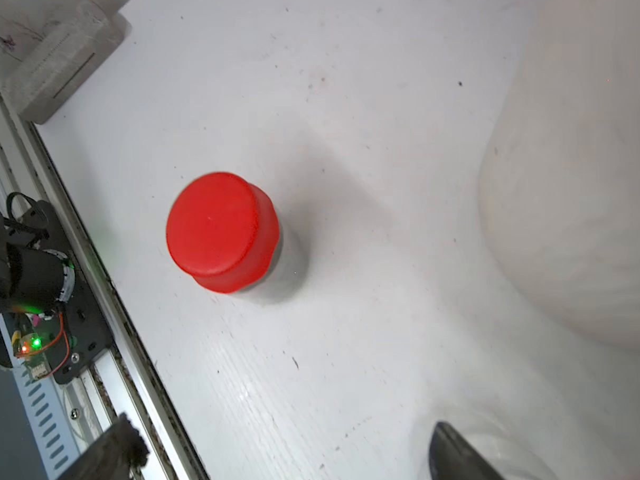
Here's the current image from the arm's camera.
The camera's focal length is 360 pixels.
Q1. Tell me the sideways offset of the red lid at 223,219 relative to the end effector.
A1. left: 3.5 cm

